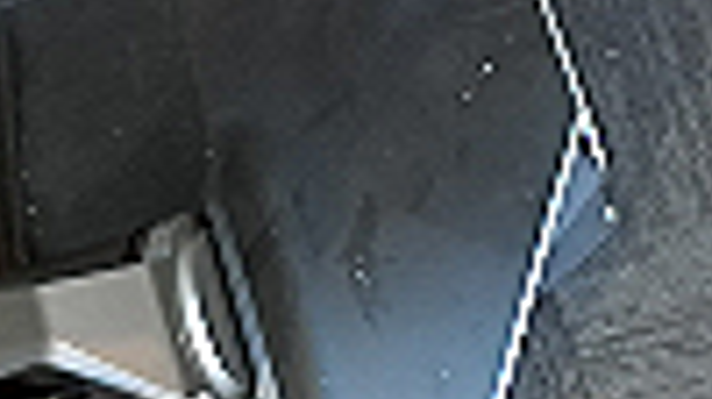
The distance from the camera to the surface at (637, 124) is 65.8 cm.
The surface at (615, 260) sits 65.5 cm from the camera.
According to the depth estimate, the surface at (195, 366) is 32.8 cm from the camera.
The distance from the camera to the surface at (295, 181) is 41.7 cm.
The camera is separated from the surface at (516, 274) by 38.6 cm.
